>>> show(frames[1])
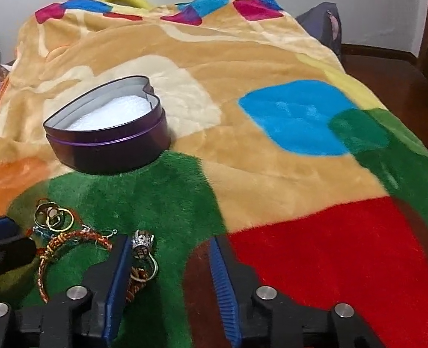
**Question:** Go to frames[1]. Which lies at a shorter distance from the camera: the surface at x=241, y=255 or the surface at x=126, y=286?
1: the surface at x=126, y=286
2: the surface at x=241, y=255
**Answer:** 1

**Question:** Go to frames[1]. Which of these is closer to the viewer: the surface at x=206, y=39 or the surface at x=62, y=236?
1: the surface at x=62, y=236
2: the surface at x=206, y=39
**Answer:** 1

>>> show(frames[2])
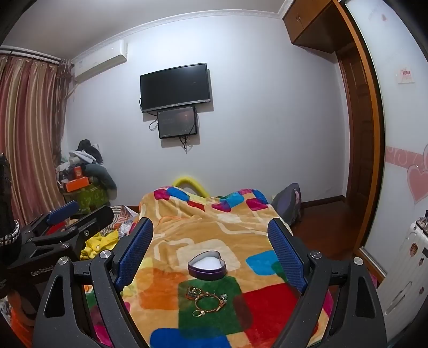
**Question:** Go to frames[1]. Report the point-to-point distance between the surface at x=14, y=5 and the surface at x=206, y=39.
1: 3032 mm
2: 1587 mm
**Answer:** 2

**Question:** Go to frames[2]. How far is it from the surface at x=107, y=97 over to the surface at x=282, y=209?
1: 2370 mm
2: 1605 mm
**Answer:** 1

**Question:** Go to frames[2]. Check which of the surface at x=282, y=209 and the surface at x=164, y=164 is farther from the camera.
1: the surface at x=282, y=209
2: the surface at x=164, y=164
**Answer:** 2

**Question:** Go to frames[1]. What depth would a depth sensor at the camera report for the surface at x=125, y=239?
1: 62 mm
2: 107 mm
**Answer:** 2

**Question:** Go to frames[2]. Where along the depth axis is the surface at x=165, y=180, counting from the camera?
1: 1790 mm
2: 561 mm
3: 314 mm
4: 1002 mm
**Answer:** 1

